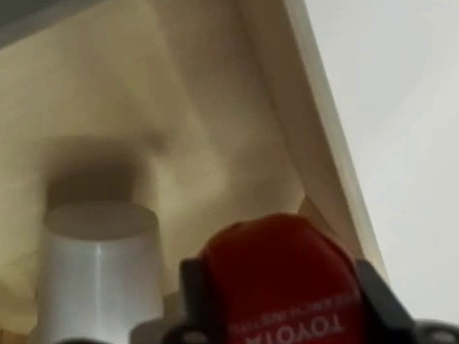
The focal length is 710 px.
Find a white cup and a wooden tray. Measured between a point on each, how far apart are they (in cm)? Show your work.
White cup: at (98, 282), depth: about 20.5 cm
Wooden tray: at (112, 78), depth: about 21.7 cm
Offset in the image plane: about 6.2 cm
Depth offset = 21.7 - 20.5 = 1.2 cm
Straight-line distance = sqrt(offset in the image plane^2 + depth offset^2) = sqrt(6.2^2 + 1.2^2) = 6.3 cm
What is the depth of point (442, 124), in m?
0.244
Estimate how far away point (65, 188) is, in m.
0.232
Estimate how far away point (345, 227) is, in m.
0.207
